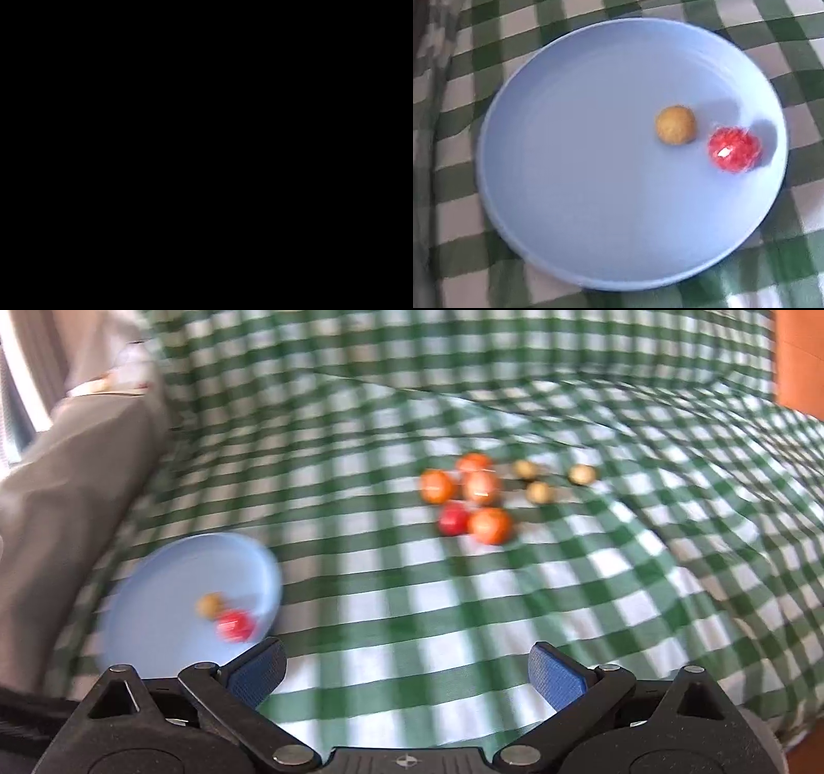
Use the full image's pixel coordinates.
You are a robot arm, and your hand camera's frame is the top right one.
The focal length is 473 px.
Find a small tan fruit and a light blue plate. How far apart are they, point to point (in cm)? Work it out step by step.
Small tan fruit: at (674, 124), depth ≈ 29.1 cm
Light blue plate: at (577, 193), depth ≈ 30.1 cm
Gap in the image plane ≈ 7.5 cm
Depth gap = 30.1 − 29.1 = 1.0 cm
Distance = √(gap in the image plane² + depth gap²) = √(7.5² + 1.0²) = 7.6 cm
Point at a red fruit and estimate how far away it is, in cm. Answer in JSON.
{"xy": [734, 149], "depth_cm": 27.2}
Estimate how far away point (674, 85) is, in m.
0.314
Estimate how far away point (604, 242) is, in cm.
28.5
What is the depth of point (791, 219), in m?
0.273
